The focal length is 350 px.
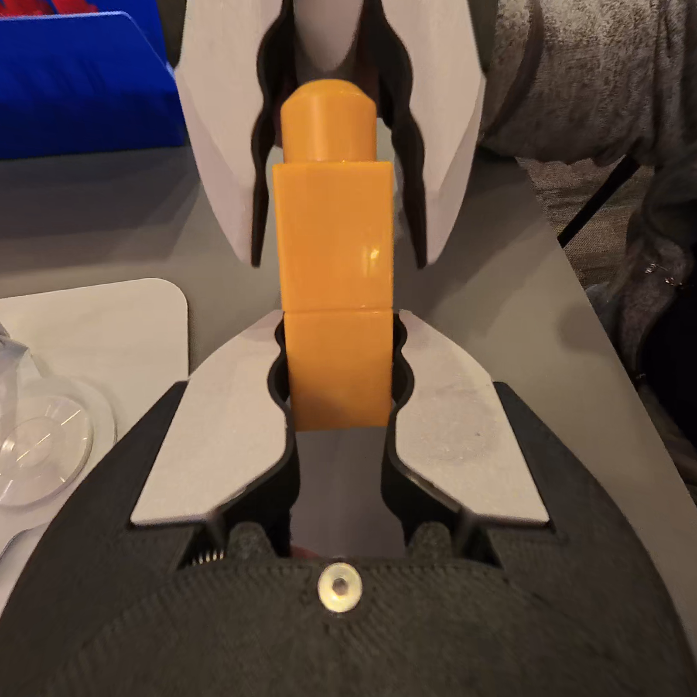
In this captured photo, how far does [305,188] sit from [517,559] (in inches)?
3.47

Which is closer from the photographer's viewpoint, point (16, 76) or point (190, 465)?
point (190, 465)

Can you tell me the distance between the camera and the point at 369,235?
0.092 metres

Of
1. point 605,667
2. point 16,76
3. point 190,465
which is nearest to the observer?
point 605,667

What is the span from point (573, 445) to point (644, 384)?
15.0 cm

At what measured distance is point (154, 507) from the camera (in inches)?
2.46

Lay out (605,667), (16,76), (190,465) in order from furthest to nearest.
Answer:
(16,76) > (190,465) > (605,667)

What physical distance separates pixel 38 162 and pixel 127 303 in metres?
0.183

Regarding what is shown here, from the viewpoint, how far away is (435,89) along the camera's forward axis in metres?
0.100

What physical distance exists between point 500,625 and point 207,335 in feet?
0.772

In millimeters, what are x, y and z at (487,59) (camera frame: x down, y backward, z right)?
(-84, -102, 40)

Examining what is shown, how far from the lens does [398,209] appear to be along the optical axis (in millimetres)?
296

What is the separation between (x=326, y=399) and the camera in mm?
108

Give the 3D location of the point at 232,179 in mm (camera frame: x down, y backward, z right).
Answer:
(-46, -94, -32)

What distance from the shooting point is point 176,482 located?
0.219 ft

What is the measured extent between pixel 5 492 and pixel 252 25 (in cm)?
25.2

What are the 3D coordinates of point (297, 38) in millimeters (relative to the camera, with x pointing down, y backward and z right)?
(-114, -128, -19)

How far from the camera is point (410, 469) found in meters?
0.070

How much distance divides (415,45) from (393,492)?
120mm

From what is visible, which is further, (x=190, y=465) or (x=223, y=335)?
(x=223, y=335)

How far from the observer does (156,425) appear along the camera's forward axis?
0.256 feet

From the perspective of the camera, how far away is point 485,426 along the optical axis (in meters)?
0.080
